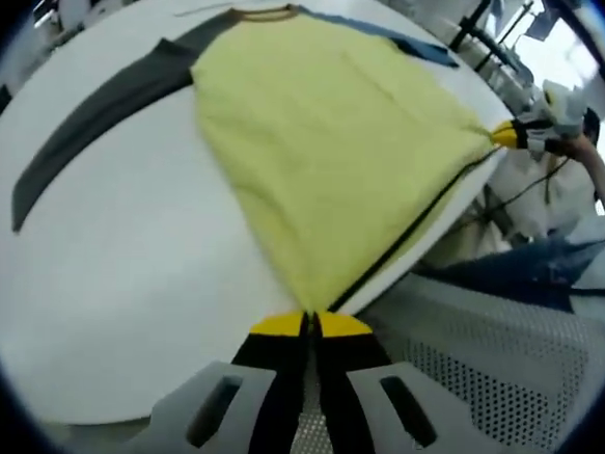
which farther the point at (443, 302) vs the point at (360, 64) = The point at (360, 64)
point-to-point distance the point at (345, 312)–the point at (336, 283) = 2.1 cm
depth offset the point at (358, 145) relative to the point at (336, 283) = 3.8 cm
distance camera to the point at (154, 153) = 14.3 cm
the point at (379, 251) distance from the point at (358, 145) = 9.1 cm
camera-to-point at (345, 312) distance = 13.5 cm
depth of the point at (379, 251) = 14.9 cm
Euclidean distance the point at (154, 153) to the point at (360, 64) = 26.3 cm
